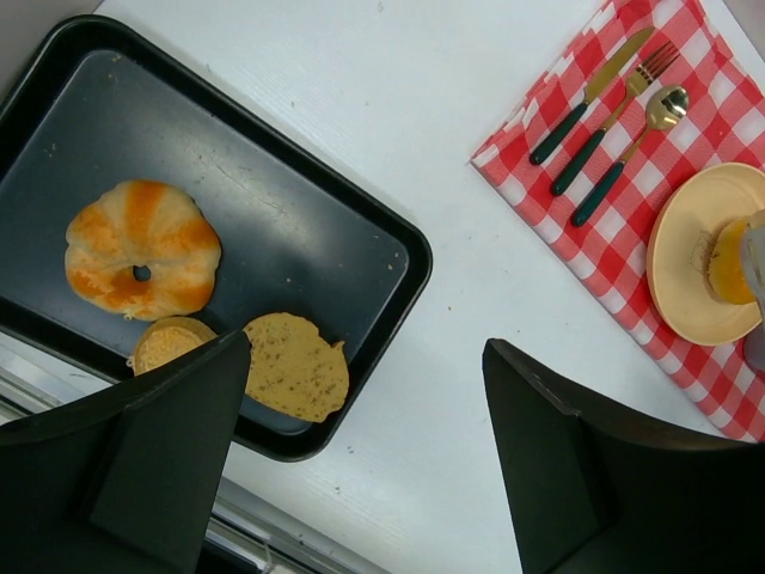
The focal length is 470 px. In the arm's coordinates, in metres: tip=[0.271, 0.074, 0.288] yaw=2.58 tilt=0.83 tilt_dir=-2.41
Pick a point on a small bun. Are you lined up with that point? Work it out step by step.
Small bun: at (167, 347)
Spot straight below the gripper: (287, 280)
Offset right in the image: about -0.095 m
Offset up in the image: about -0.048 m
Image right, in the arm's axes = (cos(yaw), sin(yaw)) = (cos(2.58), sin(2.58)) = (-0.846, 0.533)
Image up, in the arm's axes = (-sin(yaw), cos(yaw)) = (-0.533, -0.846)
Move = offset right * image right + offset up * image up = -0.095 * (-0.846, 0.533) + (-0.048) * (-0.533, -0.846) = (0.106, -0.010) m
Target = tip + move = (0.271, 0.074) + (0.106, -0.010) = (0.377, 0.064) m
Distance to move = sqrt(0.106^2 + (-0.010)^2) = 0.106 m
Lined up (within 0.02 m)? 0.106 >= 0.02, so no
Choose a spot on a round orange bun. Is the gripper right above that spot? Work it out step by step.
Round orange bun: at (141, 248)
Spot straight below the gripper: (287, 280)
Offset right in the image: about -0.108 m
Offset up in the image: about 0.028 m
Image right, in the arm's axes = (cos(yaw), sin(yaw)) = (cos(2.58), sin(2.58)) = (-0.846, 0.533)
Image up, in the arm's axes = (-sin(yaw), cos(yaw)) = (-0.533, -0.846)
Move = offset right * image right + offset up * image up = -0.108 * (-0.846, 0.533) + 0.028 * (-0.533, -0.846) = (0.076, -0.081) m
Target = tip + move = (0.271, 0.074) + (0.076, -0.081) = (0.347, -0.007) m
Distance to move = sqrt(0.076^2 + (-0.081)^2) = 0.111 m
Lined up (within 0.02 m)? 0.111 >= 0.02, so no
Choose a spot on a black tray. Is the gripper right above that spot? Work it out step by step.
Black tray: at (299, 229)
Spot straight below the gripper: (287, 280)
Offset right in the image: about 0.010 m
Offset up in the image: about 0.044 m
Image right, in the arm's axes = (cos(yaw), sin(yaw)) = (cos(2.58), sin(2.58)) = (-0.846, 0.533)
Image up, in the arm's axes = (-sin(yaw), cos(yaw)) = (-0.533, -0.846)
Move = offset right * image right + offset up * image up = 0.010 * (-0.846, 0.533) + 0.044 * (-0.533, -0.846) = (-0.032, -0.032) m
Target = tip + move = (0.271, 0.074) + (-0.032, -0.032) = (0.239, 0.042) m
Distance to move = sqrt((-0.032)^2 + (-0.032)^2) = 0.045 m
Lined up (within 0.02 m)? 0.045 >= 0.02, so no
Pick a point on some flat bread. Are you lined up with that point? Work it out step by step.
Flat bread: at (295, 365)
Spot straight below the gripper: (287, 280)
Offset right in the image: about 0.003 m
Offset up in the image: about -0.071 m
Image right, in the arm's axes = (cos(yaw), sin(yaw)) = (cos(2.58), sin(2.58)) = (-0.846, 0.533)
Image up, in the arm's axes = (-sin(yaw), cos(yaw)) = (-0.533, -0.846)
Move = offset right * image right + offset up * image up = 0.003 * (-0.846, 0.533) + (-0.071) * (-0.533, -0.846) = (0.035, 0.062) m
Target = tip + move = (0.271, 0.074) + (0.035, 0.062) = (0.306, 0.136) m
Distance to move = sqrt(0.035^2 + 0.062^2) = 0.071 m
Lined up (within 0.02 m)? 0.071 >= 0.02, so no
